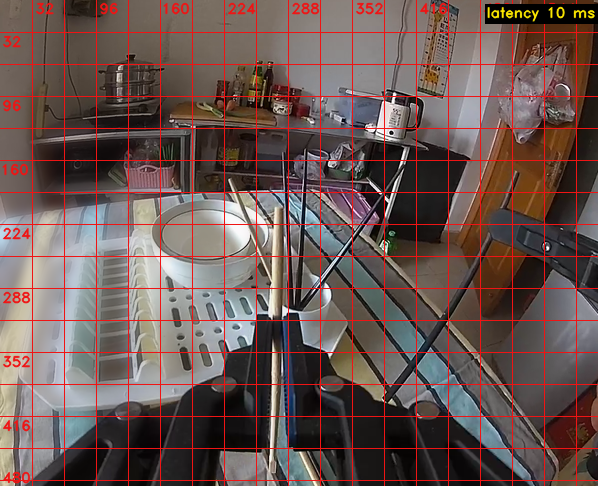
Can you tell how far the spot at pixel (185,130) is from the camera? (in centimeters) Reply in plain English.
Close to 108.8 centimetres.
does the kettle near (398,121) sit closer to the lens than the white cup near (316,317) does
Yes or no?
no
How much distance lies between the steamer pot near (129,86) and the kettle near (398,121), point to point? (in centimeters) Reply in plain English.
Around 120.5 centimetres, point to point.
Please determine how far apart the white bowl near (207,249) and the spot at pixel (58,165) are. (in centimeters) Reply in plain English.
The distance is about 126.5 centimetres.
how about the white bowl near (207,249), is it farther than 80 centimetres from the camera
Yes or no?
no
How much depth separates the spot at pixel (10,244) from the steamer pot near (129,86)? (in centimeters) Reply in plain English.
67.1 centimetres farther.
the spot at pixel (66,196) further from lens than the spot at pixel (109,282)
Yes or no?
yes
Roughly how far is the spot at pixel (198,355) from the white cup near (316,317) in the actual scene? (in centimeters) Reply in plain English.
approx 13.5 centimetres
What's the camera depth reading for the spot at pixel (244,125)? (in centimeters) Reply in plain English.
Maybe 114.6 centimetres.
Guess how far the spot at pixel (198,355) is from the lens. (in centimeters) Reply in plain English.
The depth is 30.7 centimetres.
